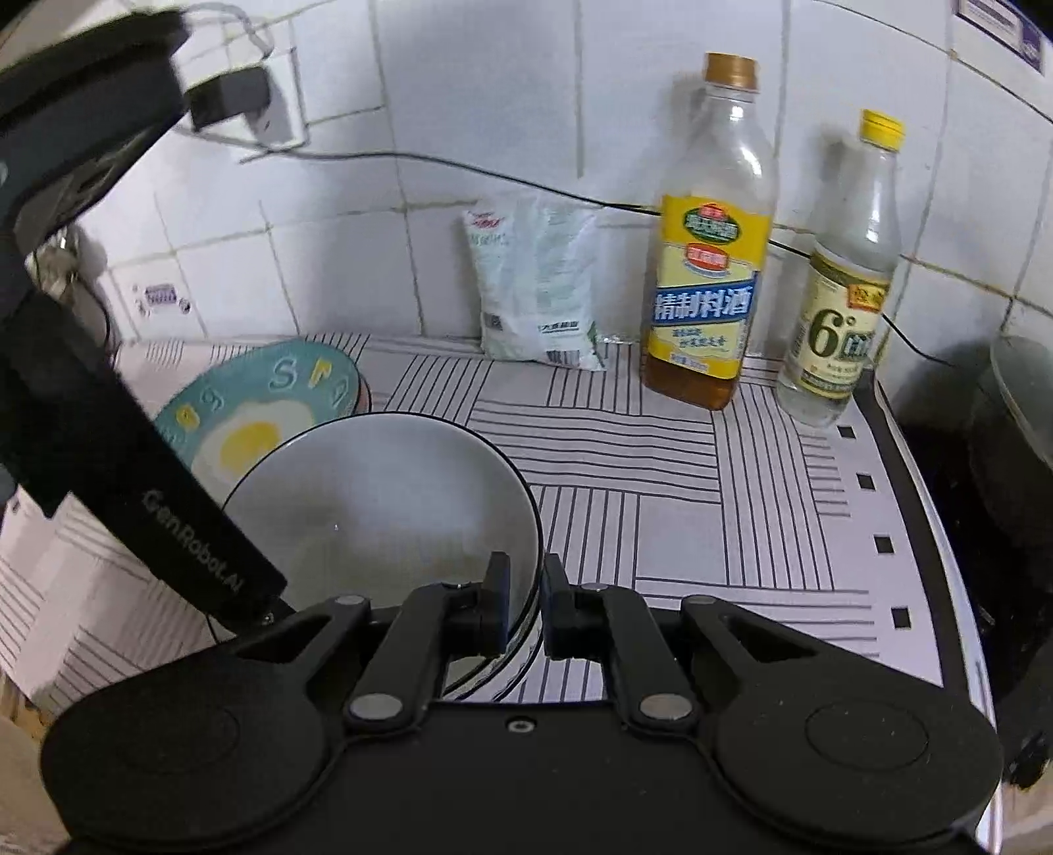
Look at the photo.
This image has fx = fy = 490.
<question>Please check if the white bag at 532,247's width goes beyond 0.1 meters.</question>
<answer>no</answer>
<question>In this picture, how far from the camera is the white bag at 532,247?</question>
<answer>33.9 centimeters</answer>
